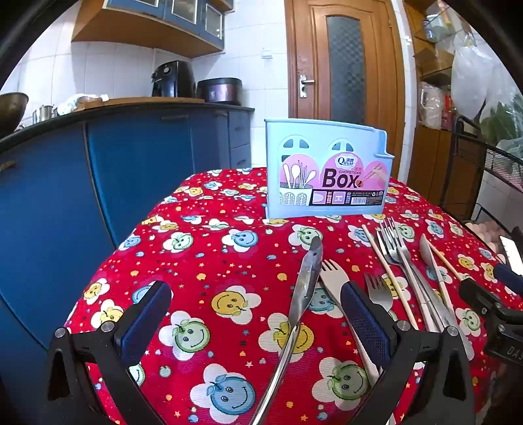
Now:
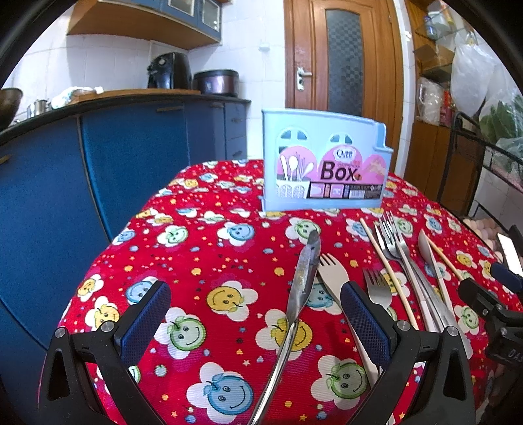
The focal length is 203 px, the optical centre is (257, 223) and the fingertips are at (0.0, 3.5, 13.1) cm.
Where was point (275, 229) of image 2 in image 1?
[278, 236]
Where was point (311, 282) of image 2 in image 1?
[313, 287]
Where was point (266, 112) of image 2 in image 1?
[269, 121]
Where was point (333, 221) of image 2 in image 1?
[336, 227]
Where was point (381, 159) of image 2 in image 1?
[382, 165]
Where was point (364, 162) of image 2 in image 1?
[366, 168]
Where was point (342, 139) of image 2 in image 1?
[343, 147]
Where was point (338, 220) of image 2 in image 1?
[340, 227]
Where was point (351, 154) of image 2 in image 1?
[352, 161]
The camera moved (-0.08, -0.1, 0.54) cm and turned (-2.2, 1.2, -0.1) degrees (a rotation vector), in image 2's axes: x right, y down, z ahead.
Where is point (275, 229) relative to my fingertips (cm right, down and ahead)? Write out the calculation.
Match in image 1: (278, 236)
Lens distortion: small
Without the rotation = (278, 236) rotated by (2.2, -1.2, 0.1) degrees = (274, 228)
Disparity in x = 274 - 275 = -1 px, too small to triangulate
Depth ≈ 22.1 cm
Right of the camera = (x - centre x) * depth / focal length = (275 - 257) * 22.1 / 203 = 2.0 cm
Down from the camera = (y - centre y) * depth / focal length = (229 - 223) * 22.1 / 203 = 0.7 cm
Offset = (right, down, depth) - fingertips = (2.0, 0.7, 22.1) - (0.0, 3.5, 13.1) = (2.0, -2.8, 9.0) cm
Between the fingers? no
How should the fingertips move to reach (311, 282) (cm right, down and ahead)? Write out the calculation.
Match in image 1: (313, 287)
Lens distortion: small
Without the rotation = (313, 287) rotated by (2.2, -1.2, 0.1) degrees = (308, 278)
Disparity in y = 278 - 282 = -4 px, too small to triangulate
Depth ≈ 15.3 cm
Right of the camera ≈ 4.4 cm
Down from the camera ≈ 4.7 cm
Offset = (right, down, depth) - fingertips = (4.4, 4.7, 15.3) - (0.0, 3.5, 13.1) = (4.4, 1.2, 2.2) cm
Between the fingers? no
